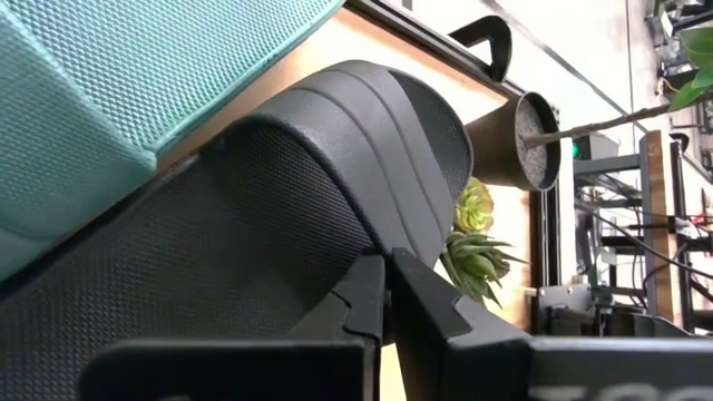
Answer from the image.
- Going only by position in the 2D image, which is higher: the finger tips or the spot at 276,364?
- The finger tips are higher in the 2D image.
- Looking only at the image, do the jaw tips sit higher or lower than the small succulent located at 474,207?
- In the image, the jaw tips appear lower than the small succulent located at 474,207.
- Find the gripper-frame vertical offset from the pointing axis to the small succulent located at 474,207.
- It's 7.7 cm down in the gripper's frame.
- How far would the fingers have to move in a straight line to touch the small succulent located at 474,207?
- My estimate: 29.0 cm.
